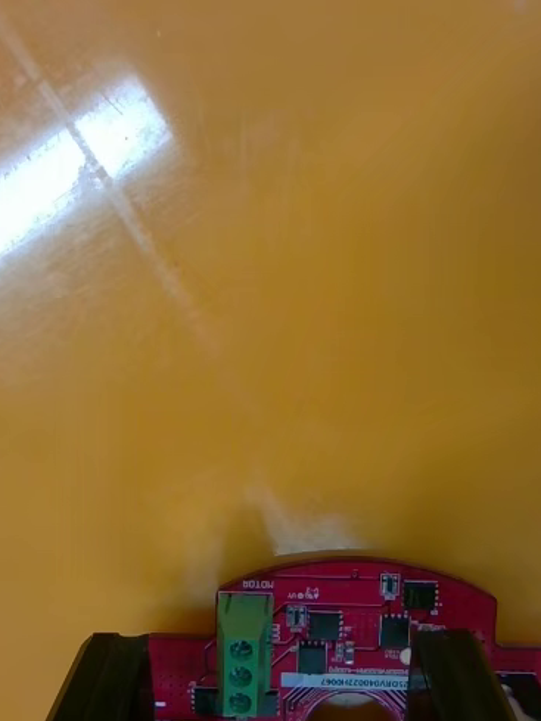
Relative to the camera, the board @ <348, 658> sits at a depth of 4in.
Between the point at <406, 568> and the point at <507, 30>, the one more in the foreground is the point at <507, 30>.
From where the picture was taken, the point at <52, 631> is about 5in away.
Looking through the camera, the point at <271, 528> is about 4in away.
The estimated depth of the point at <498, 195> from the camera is 4in.
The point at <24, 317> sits 4in from the camera.
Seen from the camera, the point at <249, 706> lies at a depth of 4in.
